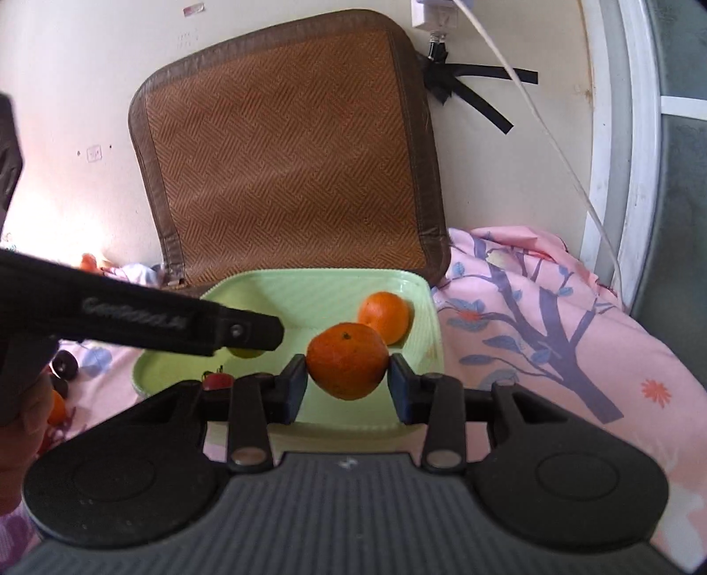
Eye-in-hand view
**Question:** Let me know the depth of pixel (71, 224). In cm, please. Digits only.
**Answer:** 41.6

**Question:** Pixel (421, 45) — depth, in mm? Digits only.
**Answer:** 311

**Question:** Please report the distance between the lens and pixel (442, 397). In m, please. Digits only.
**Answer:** 0.081

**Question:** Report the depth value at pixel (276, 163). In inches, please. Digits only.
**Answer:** 14.4

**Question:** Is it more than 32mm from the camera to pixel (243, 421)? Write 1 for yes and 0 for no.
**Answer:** 1

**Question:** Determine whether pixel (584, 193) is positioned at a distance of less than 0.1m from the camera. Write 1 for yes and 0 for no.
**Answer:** 0

